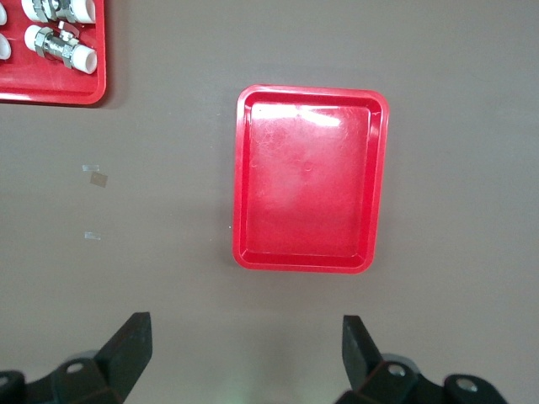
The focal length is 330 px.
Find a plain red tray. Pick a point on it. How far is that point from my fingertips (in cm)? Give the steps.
Where the fingertips would meet: pixel (250, 321), depth ≈ 16.4 cm
Plain red tray: pixel (312, 143), depth ≈ 59.7 cm
Ahead = object depth - fingertip depth = 59.7 - 16.4 = 43.3 cm
Right of the fingertips ≈ 8.5 cm
Down from the fingertips ≈ -16.9 cm
Total distance = √(ahead² + right² + down²) = √(43.3² + 8.5² + (-16.9)²) = 47.3 cm
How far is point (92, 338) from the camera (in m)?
0.661
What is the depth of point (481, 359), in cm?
67.7
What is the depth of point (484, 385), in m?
0.094
